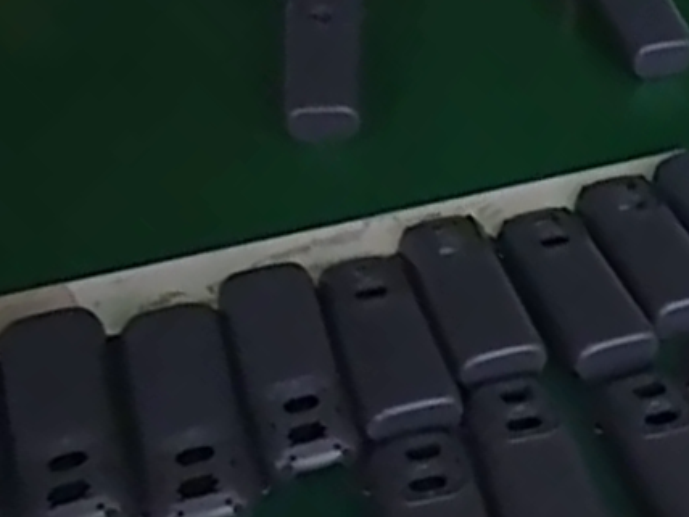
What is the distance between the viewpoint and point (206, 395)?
0.475 metres

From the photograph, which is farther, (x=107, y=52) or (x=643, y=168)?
(x=107, y=52)

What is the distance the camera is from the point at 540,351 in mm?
487

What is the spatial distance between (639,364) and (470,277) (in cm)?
8.6

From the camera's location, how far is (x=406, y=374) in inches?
18.75

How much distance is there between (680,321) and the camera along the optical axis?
492mm

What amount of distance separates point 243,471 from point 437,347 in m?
0.095

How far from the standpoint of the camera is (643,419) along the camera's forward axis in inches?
17.94

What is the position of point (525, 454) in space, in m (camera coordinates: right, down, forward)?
(0.070, 0.076, 0.441)

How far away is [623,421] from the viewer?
46.3 cm

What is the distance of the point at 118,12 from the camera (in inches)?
45.20

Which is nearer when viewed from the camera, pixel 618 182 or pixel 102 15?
pixel 618 182

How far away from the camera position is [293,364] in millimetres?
488

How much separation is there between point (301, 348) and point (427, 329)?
54 millimetres

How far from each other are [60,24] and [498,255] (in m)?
0.745

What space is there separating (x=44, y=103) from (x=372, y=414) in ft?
3.002

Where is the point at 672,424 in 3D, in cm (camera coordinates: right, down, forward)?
(13.2, 6.7, 45.0)

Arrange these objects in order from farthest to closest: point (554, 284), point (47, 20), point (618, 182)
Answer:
point (47, 20)
point (618, 182)
point (554, 284)

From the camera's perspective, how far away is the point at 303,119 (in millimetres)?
613

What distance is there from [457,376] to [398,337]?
0.104 ft

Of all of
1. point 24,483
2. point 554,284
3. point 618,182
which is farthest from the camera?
point 618,182

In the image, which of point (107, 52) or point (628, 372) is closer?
point (628, 372)

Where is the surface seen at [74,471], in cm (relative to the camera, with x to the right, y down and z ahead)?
(-10.2, 8.2, 46.1)
